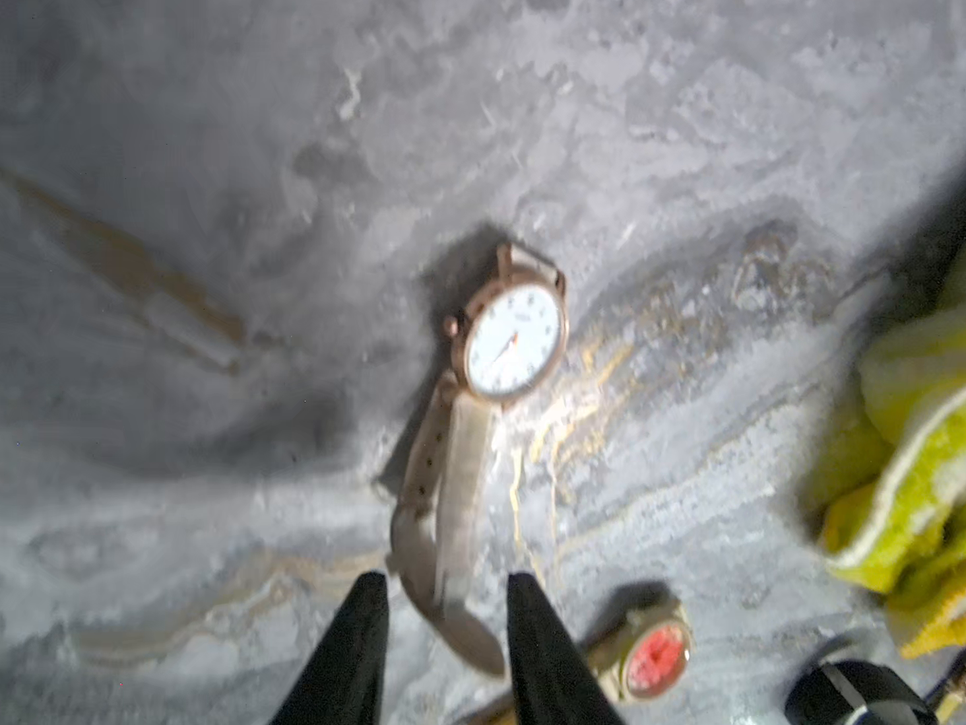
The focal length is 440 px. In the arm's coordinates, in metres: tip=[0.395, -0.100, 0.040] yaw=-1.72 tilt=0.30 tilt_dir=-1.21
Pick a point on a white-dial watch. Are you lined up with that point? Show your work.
White-dial watch: at (517, 339)
Where the gripper would land: (444, 578)
Error right in the image ≈ 0.022 m
Error up in the image ≈ 0.047 m
Image right, in the arm's axes = (cos(yaw), sin(yaw)) = (cos(-1.72), sin(-1.72)) = (-0.149, -0.989)
Image up, in the arm's axes = (-sin(yaw), cos(yaw)) = (0.989, -0.149)
Move = error right · image right + error up · image up = 0.022 · (-0.149, -0.989) + 0.047 · (0.989, -0.149) = (0.043, -0.029) m
Target = tip + move = (0.395, -0.100) + (0.043, -0.029) = (0.438, -0.129) m
Length of the move = √(0.043² + (-0.029)²) = 0.052 m
Lined up (within 0.02 m)? 0.052 ≥ 0.02, so no
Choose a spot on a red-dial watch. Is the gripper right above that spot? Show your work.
Red-dial watch: at (656, 655)
Where the gripper would land: (444, 578)
Error right in the image ≈ 0.082 m
Error up in the image ≈ -0.071 m
Image right, in the arm's axes = (cos(yaw), sin(yaw)) = (cos(-1.72), sin(-1.72)) = (-0.149, -0.989)
Image up, in the arm's axes = (-sin(yaw), cos(yaw)) = (0.989, -0.149)
Move = error right · image right + error up · image up = 0.082 · (-0.149, -0.989) + (-0.071) · (0.989, -0.149) = (-0.082, -0.071) m
Target = tip + move = (0.395, -0.100) + (-0.082, -0.071) = (0.313, -0.171) m
Length of the move = √((-0.082)² + (-0.071)²) = 0.108 m
Lined up (within 0.02 m)? 0.108 ≥ 0.02, so no
